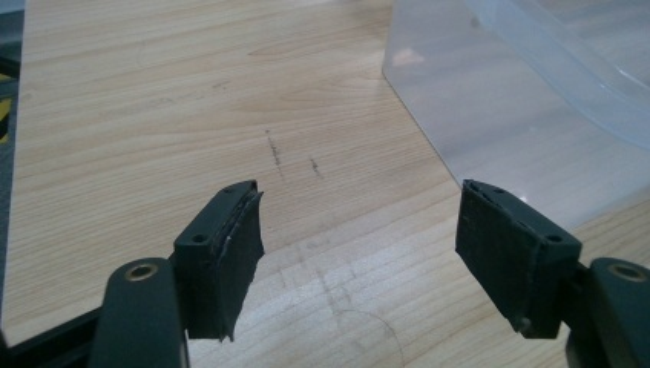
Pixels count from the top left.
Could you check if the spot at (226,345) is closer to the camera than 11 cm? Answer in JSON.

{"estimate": false}

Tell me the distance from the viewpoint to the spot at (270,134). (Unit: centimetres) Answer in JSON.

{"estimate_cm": 22.0}

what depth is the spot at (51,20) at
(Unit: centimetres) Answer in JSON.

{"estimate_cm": 27.5}

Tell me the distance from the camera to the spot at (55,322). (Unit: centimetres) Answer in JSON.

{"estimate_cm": 15.6}

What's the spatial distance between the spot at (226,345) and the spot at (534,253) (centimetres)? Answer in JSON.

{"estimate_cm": 13.7}

